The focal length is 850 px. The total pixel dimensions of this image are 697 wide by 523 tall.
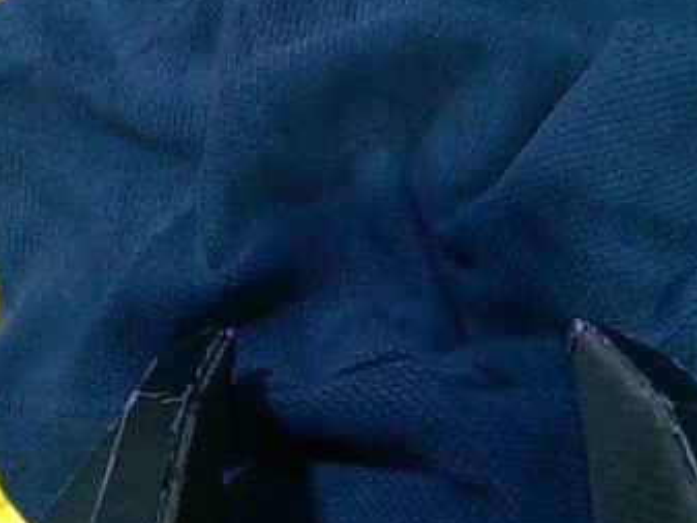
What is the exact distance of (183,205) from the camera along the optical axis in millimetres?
118

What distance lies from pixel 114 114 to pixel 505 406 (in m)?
0.071

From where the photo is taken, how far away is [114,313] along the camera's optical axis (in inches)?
4.68

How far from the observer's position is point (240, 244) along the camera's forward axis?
113mm

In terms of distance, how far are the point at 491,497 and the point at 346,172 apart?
0.152ft

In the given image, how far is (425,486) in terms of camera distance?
0.351 ft

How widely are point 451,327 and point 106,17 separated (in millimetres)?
72

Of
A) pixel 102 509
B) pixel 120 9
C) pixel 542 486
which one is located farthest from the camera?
pixel 120 9

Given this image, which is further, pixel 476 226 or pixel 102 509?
pixel 476 226

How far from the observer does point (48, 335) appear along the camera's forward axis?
0.117 metres

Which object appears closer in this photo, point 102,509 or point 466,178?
point 102,509

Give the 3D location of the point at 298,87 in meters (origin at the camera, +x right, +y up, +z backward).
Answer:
(-0.007, 0.023, -0.112)

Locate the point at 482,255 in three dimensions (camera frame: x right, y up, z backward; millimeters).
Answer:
(18, 1, -115)

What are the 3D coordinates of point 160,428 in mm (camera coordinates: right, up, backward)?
(-19, -17, -84)

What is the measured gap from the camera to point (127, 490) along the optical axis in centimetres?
7.6

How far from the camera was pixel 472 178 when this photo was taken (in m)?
0.117

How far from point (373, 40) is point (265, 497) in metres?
0.062

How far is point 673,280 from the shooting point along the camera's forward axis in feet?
0.364

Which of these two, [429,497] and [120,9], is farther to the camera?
[120,9]

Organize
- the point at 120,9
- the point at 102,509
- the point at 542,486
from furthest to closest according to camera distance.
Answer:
1. the point at 120,9
2. the point at 542,486
3. the point at 102,509

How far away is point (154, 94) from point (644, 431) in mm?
82

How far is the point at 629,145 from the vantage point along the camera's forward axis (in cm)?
10.9
